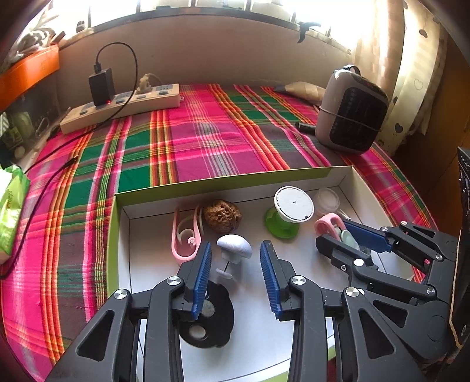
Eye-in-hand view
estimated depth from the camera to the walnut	0.129 meters
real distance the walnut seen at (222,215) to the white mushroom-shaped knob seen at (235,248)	0.026 meters
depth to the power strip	0.257 meters
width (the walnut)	0.025 meters
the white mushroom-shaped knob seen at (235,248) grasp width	0.020 meters
